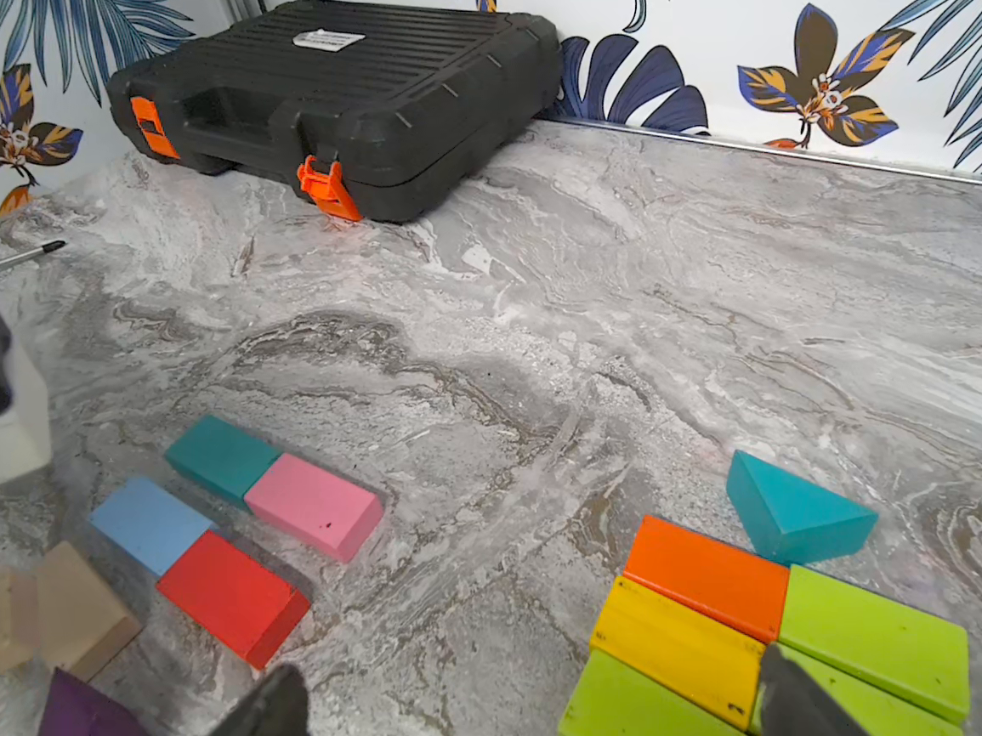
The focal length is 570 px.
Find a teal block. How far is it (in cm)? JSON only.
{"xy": [804, 525], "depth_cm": 22.6}
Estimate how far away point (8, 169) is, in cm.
57.8
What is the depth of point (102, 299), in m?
0.425
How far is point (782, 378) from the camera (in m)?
0.319
